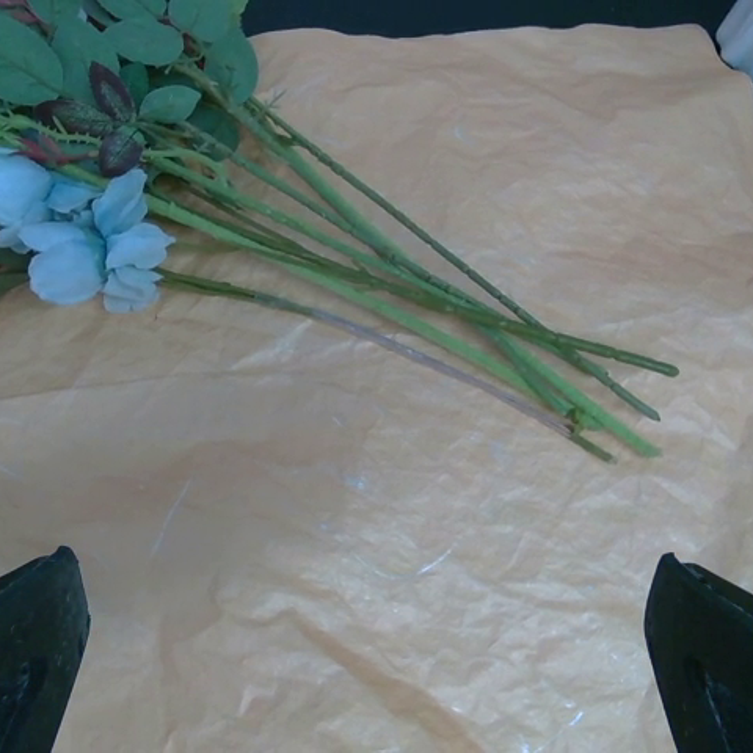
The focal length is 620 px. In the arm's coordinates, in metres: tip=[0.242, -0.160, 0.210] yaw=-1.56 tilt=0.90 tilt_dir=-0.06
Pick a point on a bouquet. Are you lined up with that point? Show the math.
Bouquet: pixel (65, 134)
Where the gripper would land if lowered vertically: (334, 646)
Gap right in the picture ≈ -0.142 m
Gap up in the picture ≈ 0.229 m
Picture right, in the arm's axes = (cos(yaw), sin(yaw)) = (cos(-1.56), sin(-1.56)) = (0.011, -1.000)
Picture up, in the arm's axes = (-sin(yaw), cos(yaw)) = (1.000, 0.011)
Move = gap right · picture right + gap up · picture up = -0.142 · (0.011, -1.000) + 0.229 · (1.000, 0.011) = (0.227, 0.145) m
Goal = tip + move = (0.242, -0.160) + (0.227, 0.145) = (0.469, -0.015) m
Length of the move = √(0.227² + 0.145²) = 0.269 m
Lined up (within 0.02 m)? 0.269 ≥ 0.02, so no
